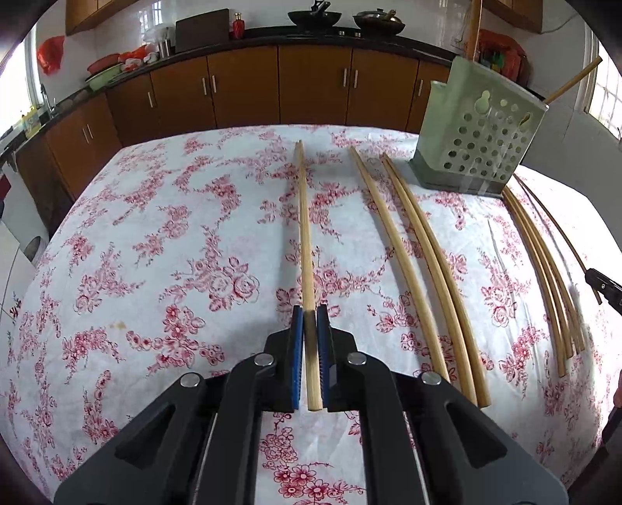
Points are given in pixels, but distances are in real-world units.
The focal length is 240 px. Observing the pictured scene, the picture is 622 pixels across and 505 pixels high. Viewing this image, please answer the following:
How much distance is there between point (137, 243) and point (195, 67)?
1.288 m

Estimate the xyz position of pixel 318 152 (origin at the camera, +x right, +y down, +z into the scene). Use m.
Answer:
(0.009, -0.111, 0.249)

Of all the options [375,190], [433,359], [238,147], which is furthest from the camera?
[238,147]

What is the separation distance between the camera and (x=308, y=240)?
162 mm

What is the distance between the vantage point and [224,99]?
1.057m

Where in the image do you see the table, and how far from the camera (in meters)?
[155,232], 0.172 meters

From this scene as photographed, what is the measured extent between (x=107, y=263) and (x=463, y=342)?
0.890 ft

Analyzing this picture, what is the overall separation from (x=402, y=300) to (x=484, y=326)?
68 millimetres

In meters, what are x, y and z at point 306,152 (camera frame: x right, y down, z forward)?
(-0.004, -0.109, 0.247)

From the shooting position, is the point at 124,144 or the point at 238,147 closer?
the point at 238,147

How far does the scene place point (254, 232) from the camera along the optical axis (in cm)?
17.5

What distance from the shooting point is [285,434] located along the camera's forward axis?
0.093 m

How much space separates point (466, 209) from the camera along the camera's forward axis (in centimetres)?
20.5

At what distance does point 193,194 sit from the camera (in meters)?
0.203

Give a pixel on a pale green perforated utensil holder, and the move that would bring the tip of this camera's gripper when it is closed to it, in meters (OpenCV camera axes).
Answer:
(480, 128), offset (0.158, -0.150, 0.029)

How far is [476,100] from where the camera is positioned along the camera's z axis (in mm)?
136

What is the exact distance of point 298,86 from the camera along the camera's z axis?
3.411ft

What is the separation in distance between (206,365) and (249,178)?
0.169 m

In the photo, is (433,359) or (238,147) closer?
(433,359)

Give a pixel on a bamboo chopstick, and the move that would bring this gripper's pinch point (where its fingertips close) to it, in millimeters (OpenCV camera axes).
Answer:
(305, 232), offset (-3, -48, 36)
